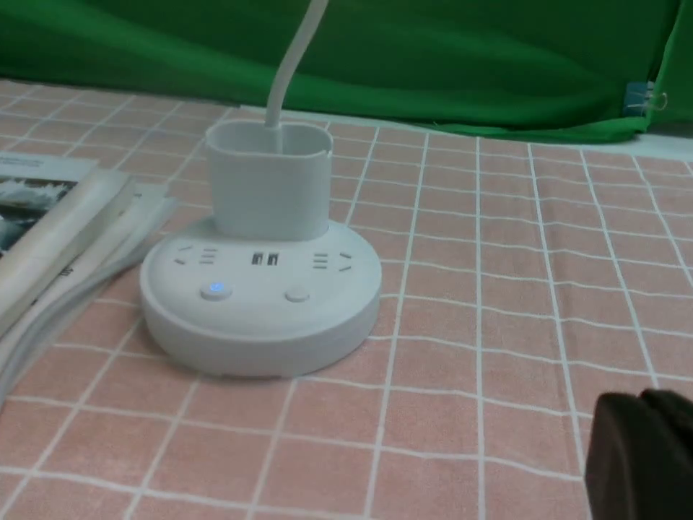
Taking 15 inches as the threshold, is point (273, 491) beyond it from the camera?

nope

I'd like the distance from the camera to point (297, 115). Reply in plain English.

The range from the camera to point (297, 115) is 25.9 inches.

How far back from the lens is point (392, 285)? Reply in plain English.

From where the picture was taken, point (392, 285) is about 16.2 inches away.

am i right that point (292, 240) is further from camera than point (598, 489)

yep

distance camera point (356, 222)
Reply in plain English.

Point (356, 222) is at a depth of 18.8 inches.

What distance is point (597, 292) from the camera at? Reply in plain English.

The photo places point (597, 292) at a depth of 16.4 inches.

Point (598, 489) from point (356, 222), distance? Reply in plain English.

The segment joining point (598, 489) and point (356, 222) has a length of 15.1 inches.

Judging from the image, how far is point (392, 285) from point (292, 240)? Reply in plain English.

Point (292, 240) lies at a distance from point (392, 285) of about 2.7 inches.

